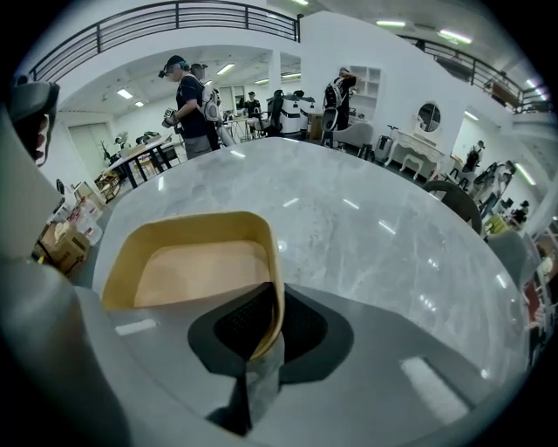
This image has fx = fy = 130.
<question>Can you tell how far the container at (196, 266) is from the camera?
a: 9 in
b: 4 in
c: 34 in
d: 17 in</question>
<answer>b</answer>
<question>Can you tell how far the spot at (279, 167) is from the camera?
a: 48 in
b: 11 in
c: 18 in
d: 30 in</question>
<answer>b</answer>
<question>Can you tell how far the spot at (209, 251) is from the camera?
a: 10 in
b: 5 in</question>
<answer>b</answer>
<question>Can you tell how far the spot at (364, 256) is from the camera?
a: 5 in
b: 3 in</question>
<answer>a</answer>
